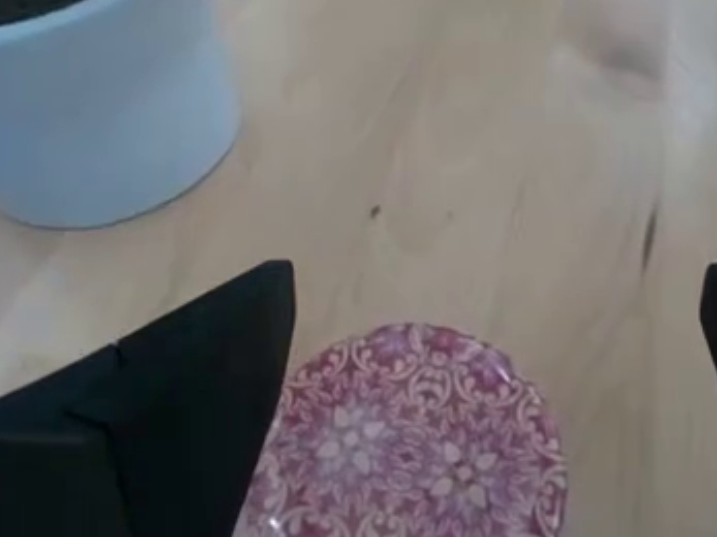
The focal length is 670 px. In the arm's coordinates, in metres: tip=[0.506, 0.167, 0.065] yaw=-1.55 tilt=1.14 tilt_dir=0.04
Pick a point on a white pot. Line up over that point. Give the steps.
White pot: at (77, 100)
Spot straight below the gripper: (502, 398)
Offset right in the image ≈ -0.115 m
Offset up in the image ≈ 0.084 m
Image right, in the arm's axes = (cos(yaw), sin(yaw)) = (cos(-1.55), sin(-1.55)) = (0.021, -1.000)
Image up, in the arm's axes = (-sin(yaw), cos(yaw)) = (1.000, 0.021)
Move = offset right * image right + offset up * image up = -0.115 * (0.021, -1.000) + 0.084 * (1.000, 0.021) = (0.082, 0.117) m
New position = tip + move = (0.506, 0.167) + (0.082, 0.117) = (0.588, 0.284) m
Distance to move = sqrt(0.082^2 + 0.117^2) = 0.143 m
Lined up already (within 0.02 m)? 0.143 >= 0.02, so no
